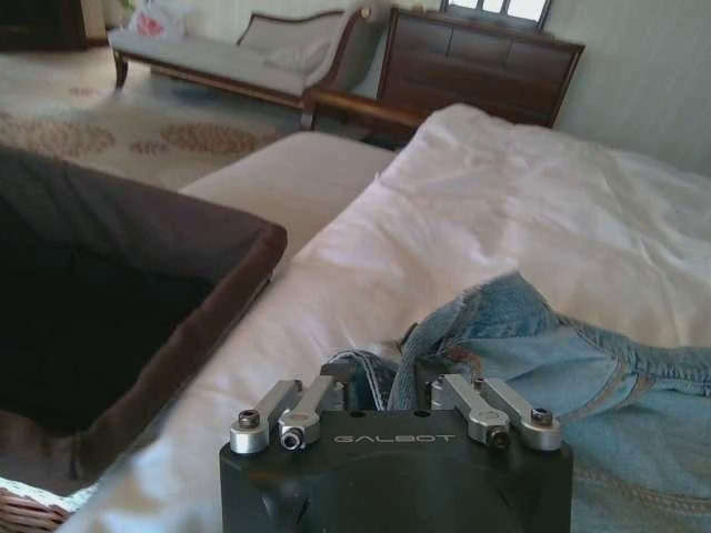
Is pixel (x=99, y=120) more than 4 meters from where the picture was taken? no
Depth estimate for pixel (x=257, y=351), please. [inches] 13.5
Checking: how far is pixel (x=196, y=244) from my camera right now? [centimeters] 50.9
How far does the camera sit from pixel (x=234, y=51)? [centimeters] 311.7
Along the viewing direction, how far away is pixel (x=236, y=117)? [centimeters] 315.0
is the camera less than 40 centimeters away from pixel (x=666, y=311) no
